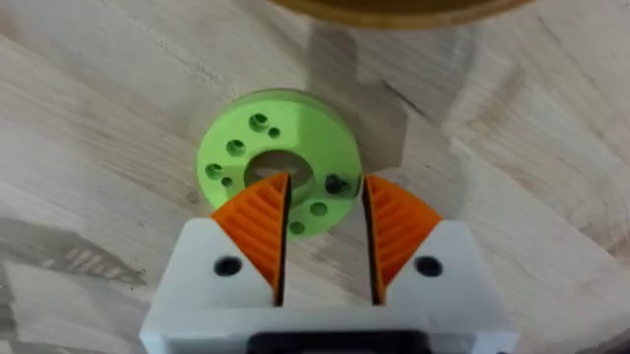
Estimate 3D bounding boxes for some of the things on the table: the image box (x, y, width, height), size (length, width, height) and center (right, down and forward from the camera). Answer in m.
green plastic disc: [197, 89, 165, 148]; [0.085, 0.077, 0.021]; [-0.016, -0.009, 0.197] m

